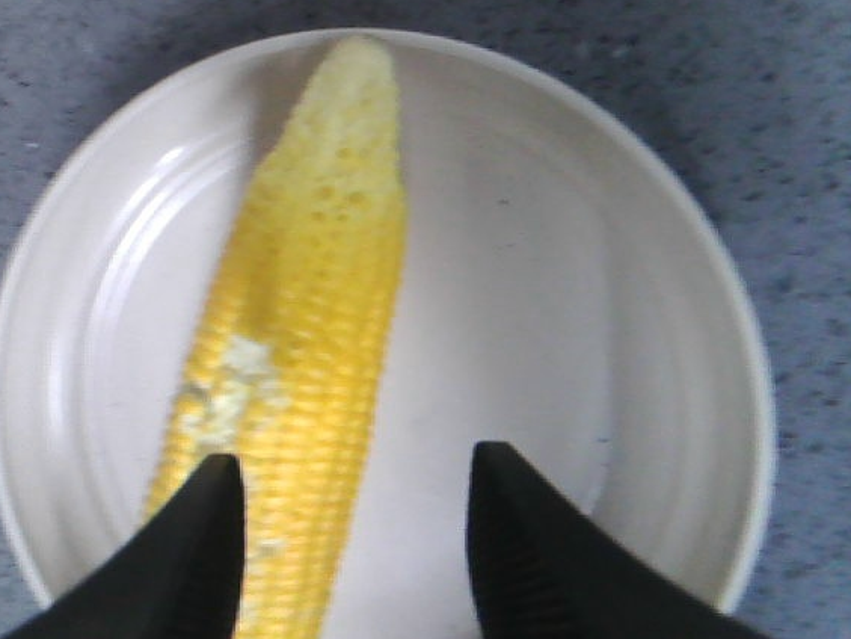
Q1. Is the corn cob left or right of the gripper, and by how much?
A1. 0.4 inches to the left.

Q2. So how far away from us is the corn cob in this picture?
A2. About 6.4 inches.

